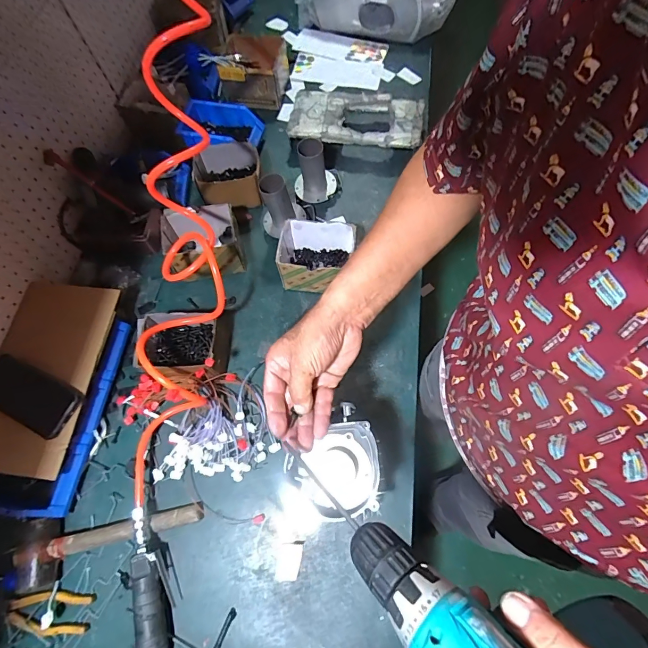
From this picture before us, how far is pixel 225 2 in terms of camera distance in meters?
1.011

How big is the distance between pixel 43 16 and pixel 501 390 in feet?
3.088

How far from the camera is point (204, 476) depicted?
0.646 meters

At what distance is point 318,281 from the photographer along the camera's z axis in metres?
0.734

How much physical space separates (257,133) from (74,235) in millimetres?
490

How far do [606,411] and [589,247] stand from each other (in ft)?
0.348

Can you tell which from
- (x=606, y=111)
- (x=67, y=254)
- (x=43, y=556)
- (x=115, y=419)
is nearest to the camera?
(x=606, y=111)

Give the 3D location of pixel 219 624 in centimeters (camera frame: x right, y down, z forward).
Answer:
(-15.9, 45.6, 57.2)

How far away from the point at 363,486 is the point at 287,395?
0.168m

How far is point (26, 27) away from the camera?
636mm

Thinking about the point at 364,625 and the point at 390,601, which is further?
the point at 364,625

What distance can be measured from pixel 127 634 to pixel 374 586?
21.28 inches

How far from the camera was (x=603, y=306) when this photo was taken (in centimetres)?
18.7

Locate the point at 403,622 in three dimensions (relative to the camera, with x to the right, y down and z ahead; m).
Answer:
(0.049, 0.187, 0.235)

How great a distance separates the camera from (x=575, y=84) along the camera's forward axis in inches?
7.46

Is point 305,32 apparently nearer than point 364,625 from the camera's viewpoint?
No

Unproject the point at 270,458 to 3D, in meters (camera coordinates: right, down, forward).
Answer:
(-0.093, 0.235, 0.657)

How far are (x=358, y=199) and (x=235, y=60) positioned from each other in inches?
18.23

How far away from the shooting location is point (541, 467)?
29.7cm

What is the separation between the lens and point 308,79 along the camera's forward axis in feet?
3.481

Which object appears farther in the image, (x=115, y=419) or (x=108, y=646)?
(x=115, y=419)

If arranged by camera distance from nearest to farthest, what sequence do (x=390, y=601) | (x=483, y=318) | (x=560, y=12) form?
(x=560, y=12) < (x=390, y=601) < (x=483, y=318)

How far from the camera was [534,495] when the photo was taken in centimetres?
32.3
